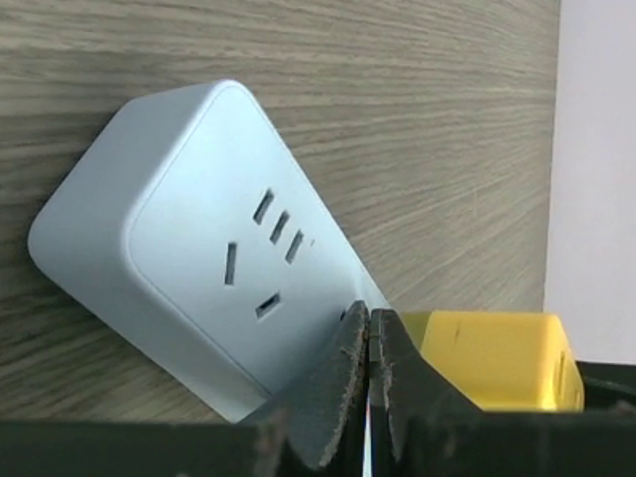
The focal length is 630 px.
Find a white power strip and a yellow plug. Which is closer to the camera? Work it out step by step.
White power strip: pixel (187, 228), depth: about 10.4 cm
Yellow plug: pixel (508, 362), depth: about 14.8 cm
Comparison: 10.4 < 14.8
Answer: white power strip
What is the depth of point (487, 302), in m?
0.360
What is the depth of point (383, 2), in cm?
21.6
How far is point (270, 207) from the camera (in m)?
0.122
